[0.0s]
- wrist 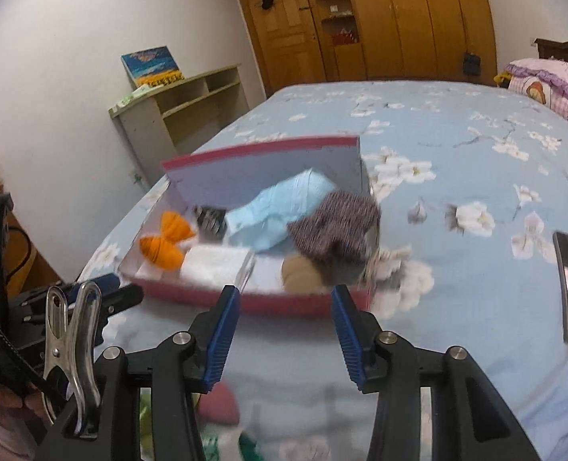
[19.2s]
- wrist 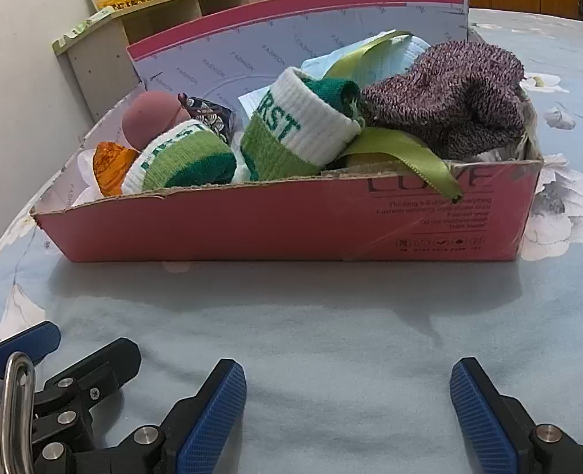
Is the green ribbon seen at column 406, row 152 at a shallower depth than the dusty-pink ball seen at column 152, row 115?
yes

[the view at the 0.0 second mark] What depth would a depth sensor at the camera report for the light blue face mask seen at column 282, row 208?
255 millimetres

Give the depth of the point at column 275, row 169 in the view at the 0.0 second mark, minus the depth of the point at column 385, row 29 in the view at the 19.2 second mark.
87 millimetres

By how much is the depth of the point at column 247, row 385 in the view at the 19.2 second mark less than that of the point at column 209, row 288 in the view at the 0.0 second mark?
77 millimetres

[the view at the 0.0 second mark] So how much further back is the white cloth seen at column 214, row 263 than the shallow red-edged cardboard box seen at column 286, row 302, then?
67 millimetres

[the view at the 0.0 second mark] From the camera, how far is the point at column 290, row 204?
253 millimetres

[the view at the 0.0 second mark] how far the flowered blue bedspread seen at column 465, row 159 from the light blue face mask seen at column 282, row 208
346 millimetres

